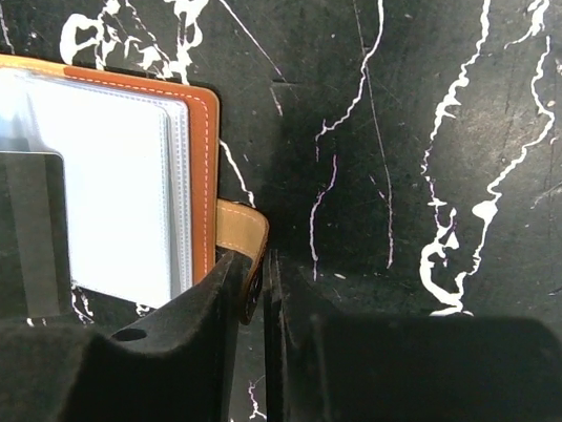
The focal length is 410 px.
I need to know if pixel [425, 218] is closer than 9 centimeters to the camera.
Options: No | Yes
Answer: No
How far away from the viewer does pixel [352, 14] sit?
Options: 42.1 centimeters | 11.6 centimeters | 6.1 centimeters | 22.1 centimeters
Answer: 11.6 centimeters
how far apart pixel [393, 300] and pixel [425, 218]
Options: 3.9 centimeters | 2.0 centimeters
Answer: 3.9 centimeters
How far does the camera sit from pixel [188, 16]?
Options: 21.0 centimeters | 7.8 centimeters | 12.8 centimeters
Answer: 12.8 centimeters
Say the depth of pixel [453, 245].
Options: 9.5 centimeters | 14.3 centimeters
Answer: 14.3 centimeters
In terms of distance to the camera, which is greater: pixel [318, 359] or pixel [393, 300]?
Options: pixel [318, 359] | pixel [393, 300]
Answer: pixel [393, 300]
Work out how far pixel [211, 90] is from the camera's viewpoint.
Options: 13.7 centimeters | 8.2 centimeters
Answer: 13.7 centimeters
